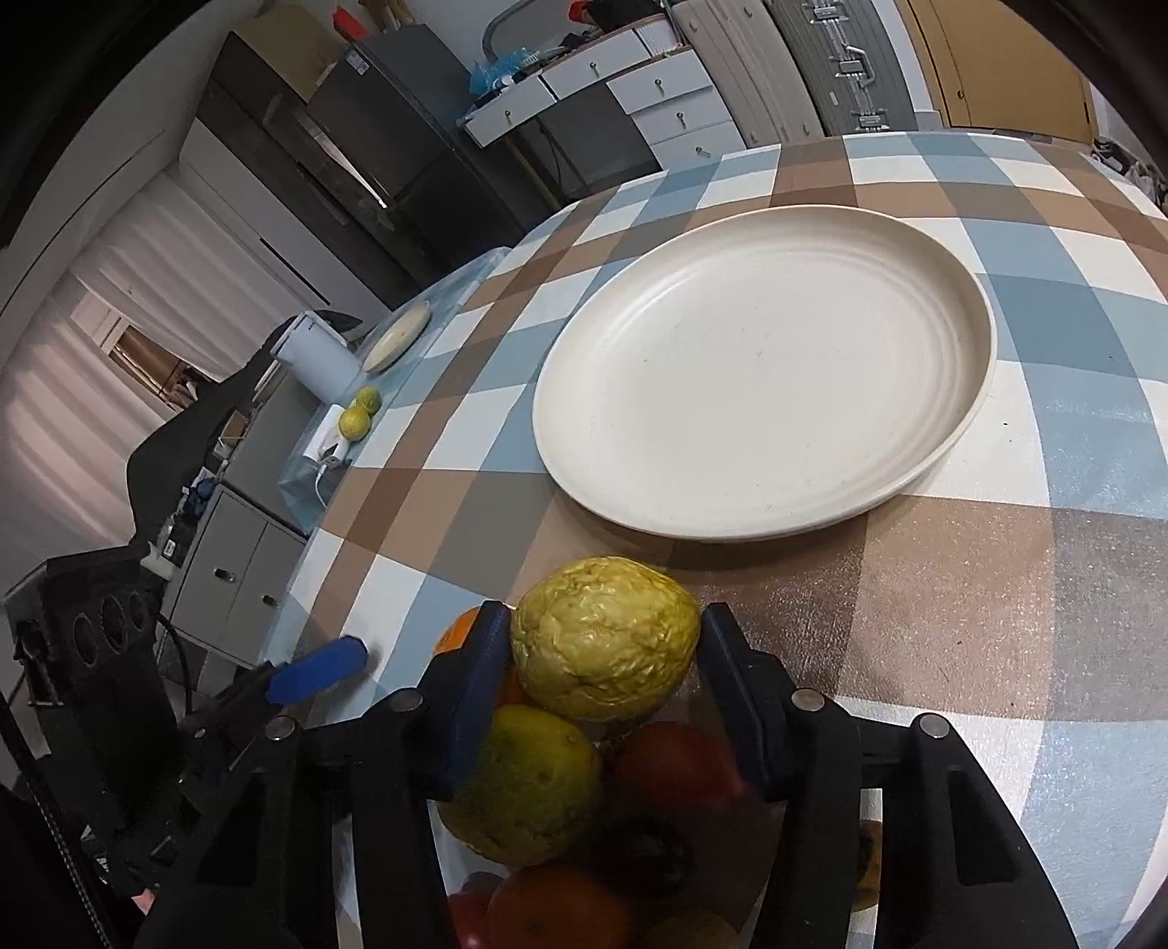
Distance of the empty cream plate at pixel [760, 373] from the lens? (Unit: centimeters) Estimated at 17.8 cm.
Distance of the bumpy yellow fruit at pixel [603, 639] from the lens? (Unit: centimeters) Estimated at 10.2 cm.
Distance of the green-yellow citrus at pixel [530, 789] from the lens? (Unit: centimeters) Estimated at 9.3 cm.
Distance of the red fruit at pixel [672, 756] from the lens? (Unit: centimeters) Estimated at 9.8 cm.
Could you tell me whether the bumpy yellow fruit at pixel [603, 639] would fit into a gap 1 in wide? no
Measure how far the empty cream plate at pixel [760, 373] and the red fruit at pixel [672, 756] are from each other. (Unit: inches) approx 6.0 in
